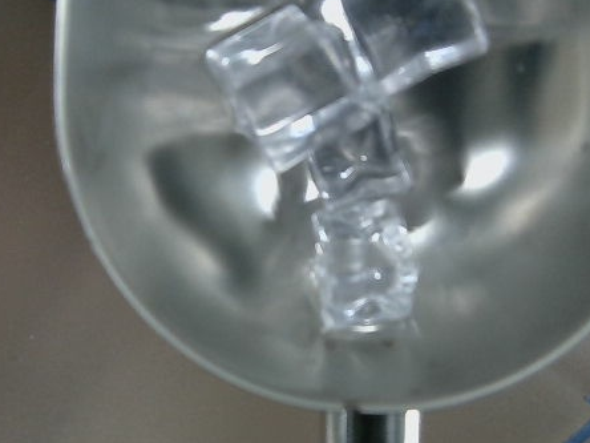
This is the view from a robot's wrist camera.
- the spot at pixel (536, 44) camera range: 113mm
- camera range to the spot at pixel (88, 254): 291mm
- real distance the spot at pixel (77, 97) to the spot at pixel (586, 83): 91mm
- sensor-to-spot at pixel (558, 103) distance: 112mm
- the spot at pixel (222, 68) distance from lens: 111mm
- the spot at pixel (77, 97) distance from lens: 109mm
